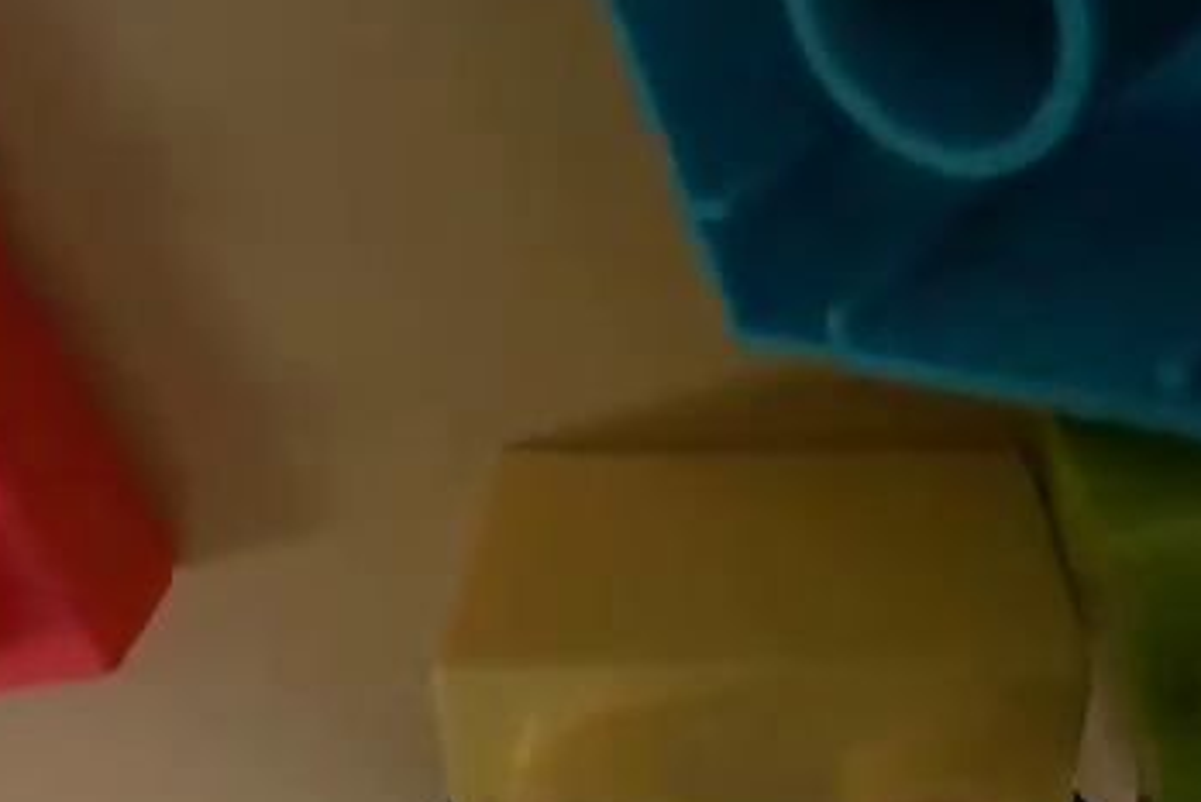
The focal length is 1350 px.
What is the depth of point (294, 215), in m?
0.074
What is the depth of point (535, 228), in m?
0.074
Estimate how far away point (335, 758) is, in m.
0.093
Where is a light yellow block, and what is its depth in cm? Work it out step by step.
Pixel: (765, 697)
Edges: (451, 777), (1071, 782)
Span in pixels = sqrt((1071 - 451)^2 + (782 - 777)^2) = 620 px
Physical span: about 3.1 cm
Depth = focal length * physical span / span in pixels = 1350 * 3.1 / 620 = 6.8 cm
